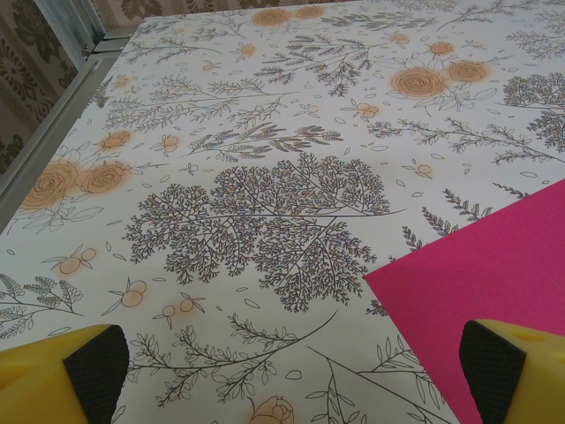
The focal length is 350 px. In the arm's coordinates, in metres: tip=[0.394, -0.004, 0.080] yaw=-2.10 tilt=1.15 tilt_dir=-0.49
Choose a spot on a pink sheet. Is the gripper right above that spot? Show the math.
Pink sheet: pixel (499, 268)
Where the gripper would land: (305, 393)
Offset right in the image ≈ 0.098 m
Offset up in the image ≈ 0.052 m
Image right, in the arm's axes = (cos(yaw), sin(yaw)) = (cos(-2.10), sin(-2.10)) = (-0.505, -0.863)
Image up, in the arm's axes = (-sin(yaw), cos(yaw)) = (0.863, -0.505)
Move = offset right × image right + offset up × image up = 0.098 × (-0.505, -0.863) + 0.052 × (0.863, -0.505) = (-0.005, -0.111) m
Target = tip + move = (0.394, -0.004) + (-0.005, -0.111) = (0.389, -0.115) m
Distance to move = √((-0.005)² + (-0.111)²) = 0.111 m
Lined up (within 0.02 m)? 0.111 ≥ 0.02, so no
